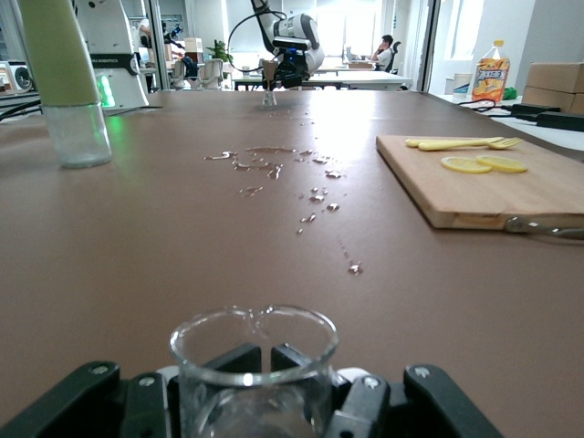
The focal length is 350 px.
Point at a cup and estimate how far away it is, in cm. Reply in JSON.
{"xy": [283, 378], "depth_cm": 10.8}
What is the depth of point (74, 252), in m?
0.280
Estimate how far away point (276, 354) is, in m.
0.137
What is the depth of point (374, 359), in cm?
18.1
